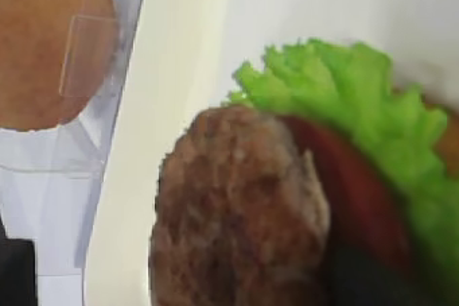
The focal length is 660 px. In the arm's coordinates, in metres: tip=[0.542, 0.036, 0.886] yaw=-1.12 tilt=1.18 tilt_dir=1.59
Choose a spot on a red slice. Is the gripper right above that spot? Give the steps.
Red slice: pixel (357, 208)
Spot straight below the gripper: (246, 270)
Gap right in the image: about 0.011 m
Gap up in the image: about 0.014 m
Image right, in the arm's axes = (cos(yaw), sin(yaw)) = (cos(-1.12), sin(-1.12)) = (0.436, -0.900)
Image up, in the arm's axes = (-sin(yaw), cos(yaw)) = (0.900, 0.436)
Move = gap right * image right + gap up * image up = 0.011 * (0.436, -0.900) + 0.014 * (0.900, 0.436) = (0.017, -0.004) m
Goal = tip + move = (0.542, 0.036) + (0.017, -0.004) = (0.559, 0.032) m
Distance to move = sqrt(0.017^2 + (-0.004)^2) = 0.017 m
Lined up (within 0.02 m)? 0.017 < 0.02, so yes
